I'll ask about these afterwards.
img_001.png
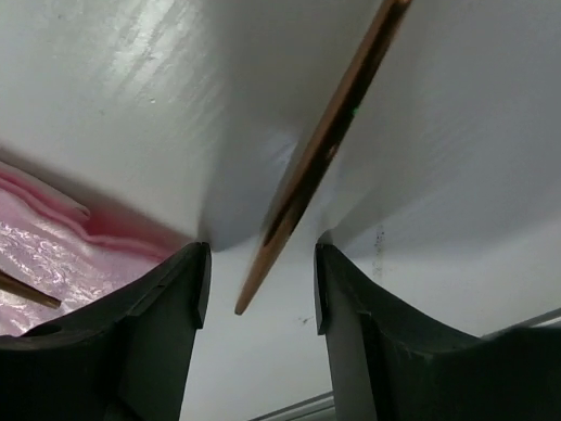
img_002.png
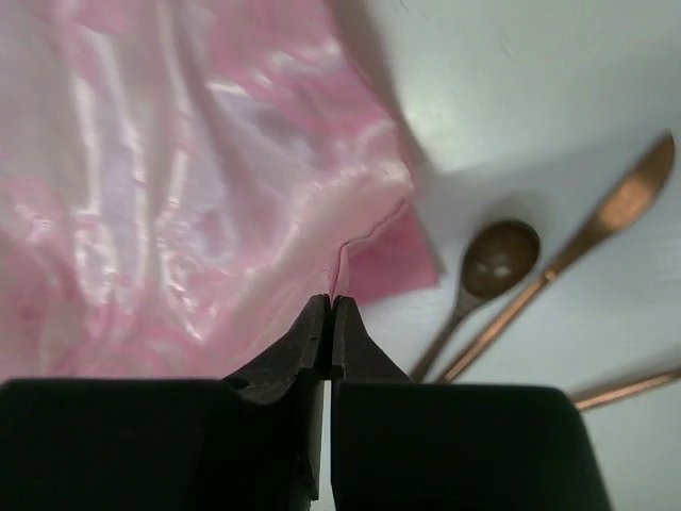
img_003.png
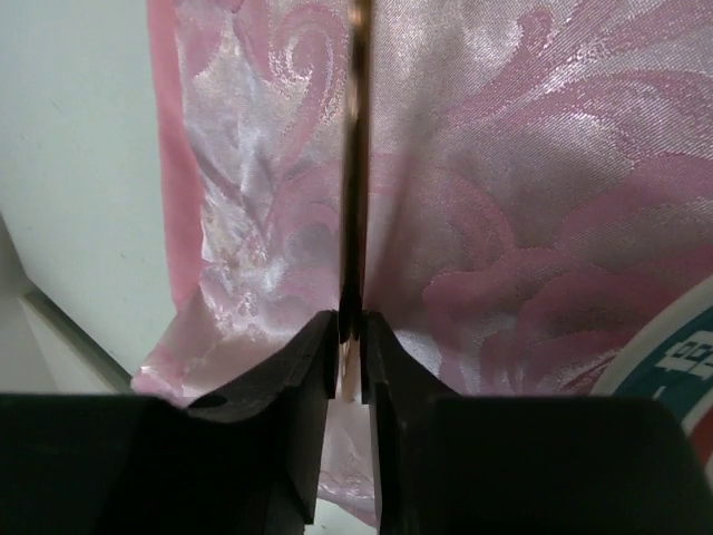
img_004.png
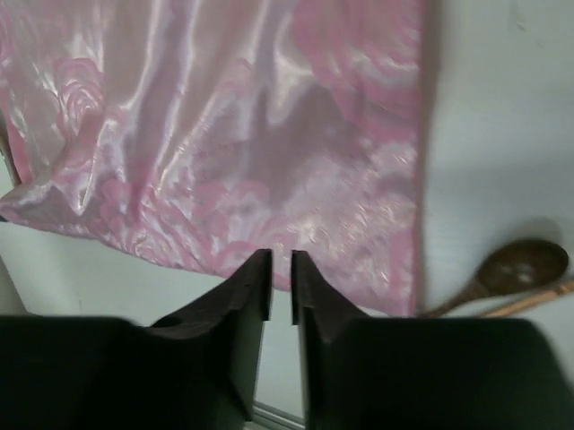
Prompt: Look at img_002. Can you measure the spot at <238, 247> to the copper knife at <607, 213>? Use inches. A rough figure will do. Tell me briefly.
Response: Just about 8 inches.

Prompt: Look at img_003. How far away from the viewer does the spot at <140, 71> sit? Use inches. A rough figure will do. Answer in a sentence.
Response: It's 7 inches away.

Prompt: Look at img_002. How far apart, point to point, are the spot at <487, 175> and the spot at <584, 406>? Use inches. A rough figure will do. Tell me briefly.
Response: About 5 inches apart.

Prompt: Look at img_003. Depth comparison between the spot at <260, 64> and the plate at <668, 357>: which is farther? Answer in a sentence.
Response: The spot at <260, 64> is the farther one.

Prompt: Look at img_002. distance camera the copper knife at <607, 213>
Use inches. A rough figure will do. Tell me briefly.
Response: Somewhere near 7 inches.

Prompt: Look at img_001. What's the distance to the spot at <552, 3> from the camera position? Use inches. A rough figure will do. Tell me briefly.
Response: About 3 inches.

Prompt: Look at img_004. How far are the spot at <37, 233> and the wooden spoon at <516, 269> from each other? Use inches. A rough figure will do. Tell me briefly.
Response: Around 25 inches.

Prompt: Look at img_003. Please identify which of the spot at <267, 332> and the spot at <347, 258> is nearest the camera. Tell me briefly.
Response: The spot at <347, 258>, it seems.

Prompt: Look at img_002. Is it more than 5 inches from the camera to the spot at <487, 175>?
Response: Yes

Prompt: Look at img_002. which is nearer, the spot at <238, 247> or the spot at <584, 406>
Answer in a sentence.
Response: The spot at <584, 406> is nearer.

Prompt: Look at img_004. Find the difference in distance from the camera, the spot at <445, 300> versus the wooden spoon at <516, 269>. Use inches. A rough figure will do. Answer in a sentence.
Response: It's 2 inches deeper.

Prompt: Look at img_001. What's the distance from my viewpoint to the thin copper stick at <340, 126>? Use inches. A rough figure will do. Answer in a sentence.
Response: The thin copper stick at <340, 126> sits about 4 inches away.

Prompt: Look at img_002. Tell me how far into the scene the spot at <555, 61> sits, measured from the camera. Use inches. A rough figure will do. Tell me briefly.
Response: Around 7 inches.

